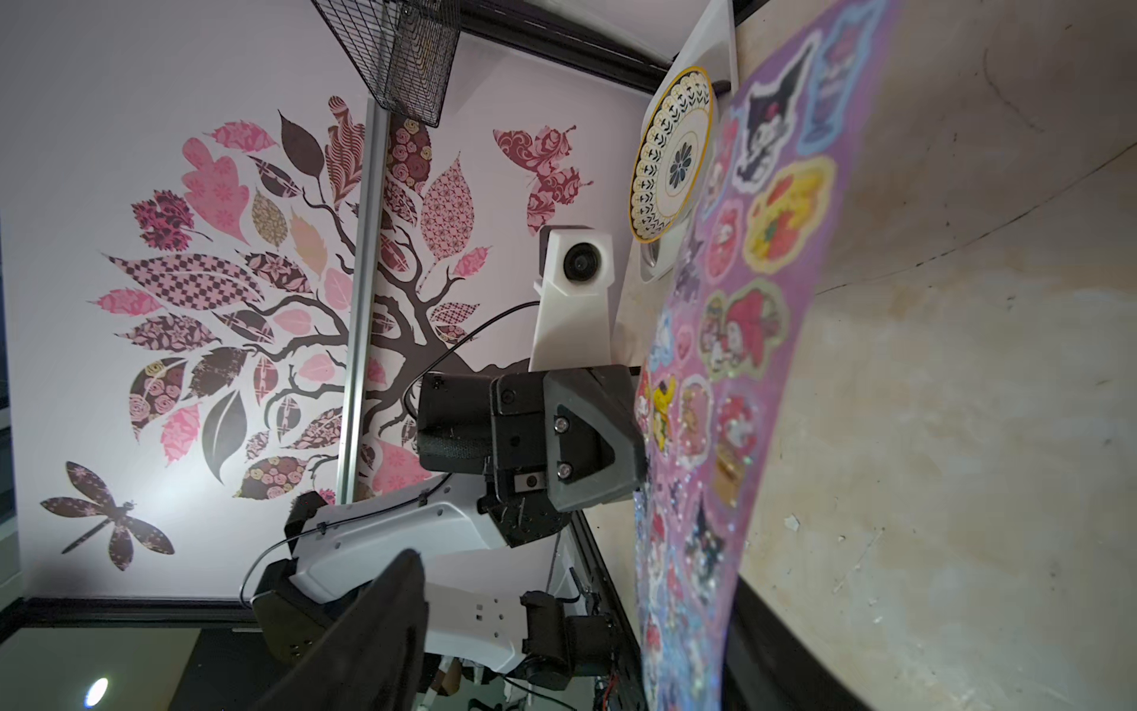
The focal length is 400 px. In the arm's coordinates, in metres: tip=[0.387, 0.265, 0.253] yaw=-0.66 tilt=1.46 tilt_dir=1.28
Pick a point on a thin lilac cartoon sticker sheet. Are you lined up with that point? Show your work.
Thin lilac cartoon sticker sheet: pixel (807, 166)
Where the gripper would land if it went straight down: right of the picture
Error right in the picture ≈ 0.084 m, ignoring height (the point only appears left of the landing spot because of the viewpoint)
Error up in the picture ≈ 0.036 m
Picture right, in the arm's axes = (cos(yaw), sin(yaw)) = (cos(-0.66), sin(-0.66)) = (0.790, -0.613)
Picture up, in the arm's axes = (-sin(yaw), cos(yaw)) = (0.613, 0.790)
Move = error right × picture right + error up × picture up = 0.084 × (0.790, -0.613) + 0.036 × (0.613, 0.790) = (0.088, -0.023) m
Target = tip + move = (0.387, 0.265) + (0.088, -0.023) = (0.475, 0.242) m
Length of the move = √(0.088² + (-0.023)²) = 0.091 m
Lined up (within 0.02 m)? 0.091 ≥ 0.02, so no
